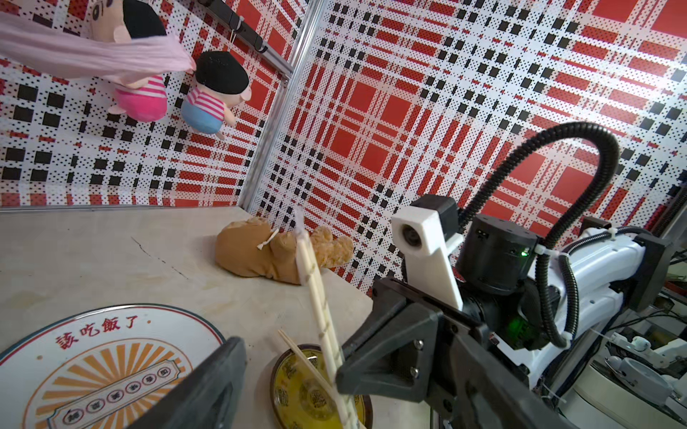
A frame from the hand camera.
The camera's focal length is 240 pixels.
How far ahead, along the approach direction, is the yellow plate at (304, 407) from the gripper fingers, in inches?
Roughly 4in.
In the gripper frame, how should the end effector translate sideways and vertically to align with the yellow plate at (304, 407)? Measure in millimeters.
56mm left and 268mm down.
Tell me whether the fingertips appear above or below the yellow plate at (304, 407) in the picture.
Above.
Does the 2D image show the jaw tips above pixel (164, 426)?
Yes.
